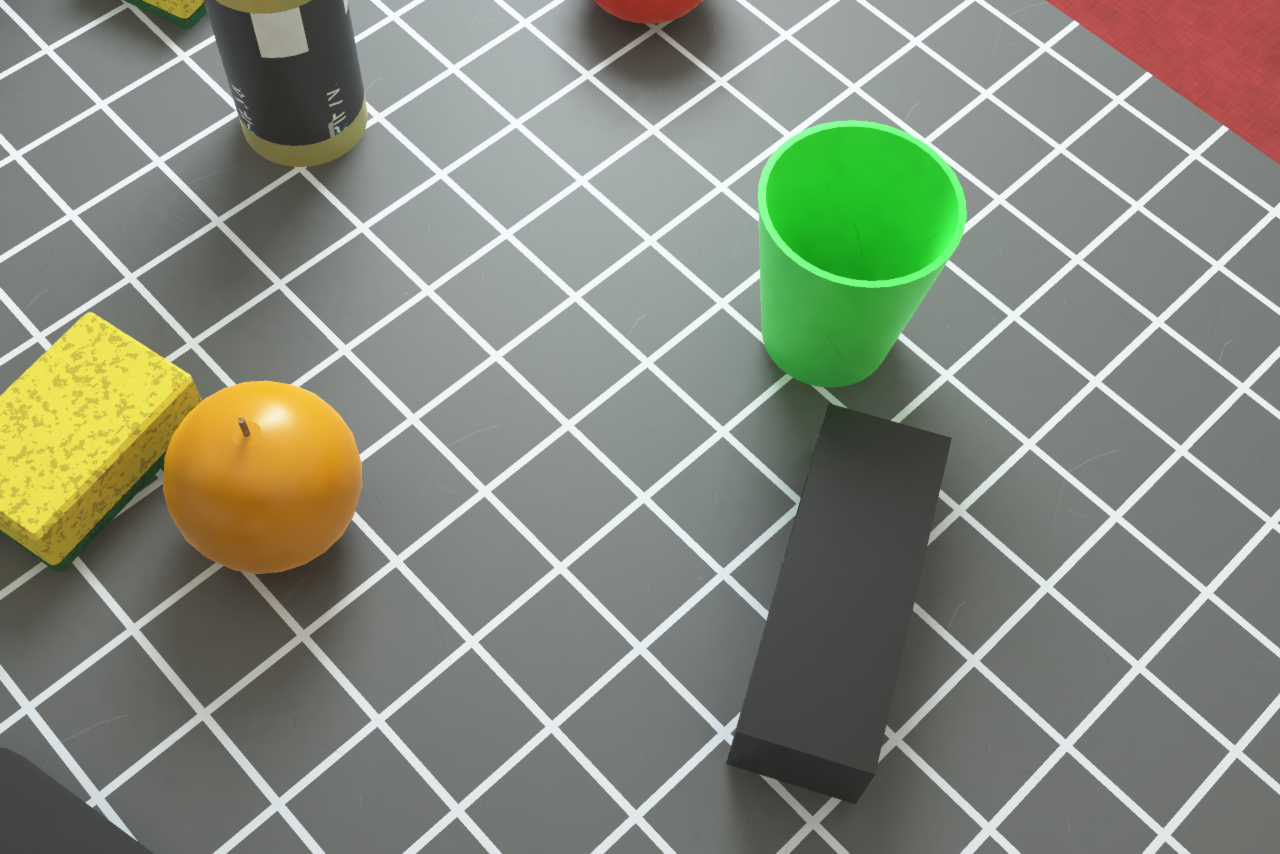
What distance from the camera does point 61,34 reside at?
705 millimetres

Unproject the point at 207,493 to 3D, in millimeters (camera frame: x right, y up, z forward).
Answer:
(-156, -24, 520)

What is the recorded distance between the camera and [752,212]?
2.195 feet

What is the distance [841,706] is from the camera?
513mm

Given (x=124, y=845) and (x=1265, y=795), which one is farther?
(x=1265, y=795)

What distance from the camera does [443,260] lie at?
2.128 feet

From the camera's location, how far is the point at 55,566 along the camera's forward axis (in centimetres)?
56.4

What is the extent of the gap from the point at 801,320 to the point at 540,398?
118 mm

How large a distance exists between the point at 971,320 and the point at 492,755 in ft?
0.934

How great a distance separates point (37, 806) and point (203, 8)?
1.289 ft

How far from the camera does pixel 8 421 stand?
563 mm

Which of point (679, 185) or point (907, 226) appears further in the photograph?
point (679, 185)

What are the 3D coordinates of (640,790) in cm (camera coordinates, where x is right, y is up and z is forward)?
(0.0, -13.5, 53.6)

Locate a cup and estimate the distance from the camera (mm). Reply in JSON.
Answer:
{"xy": [854, 231], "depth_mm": 621}

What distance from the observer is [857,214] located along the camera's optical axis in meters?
0.613

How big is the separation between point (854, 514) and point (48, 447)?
1.021 ft

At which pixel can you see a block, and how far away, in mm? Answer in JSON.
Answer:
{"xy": [842, 606], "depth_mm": 532}

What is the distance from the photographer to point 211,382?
2.011ft
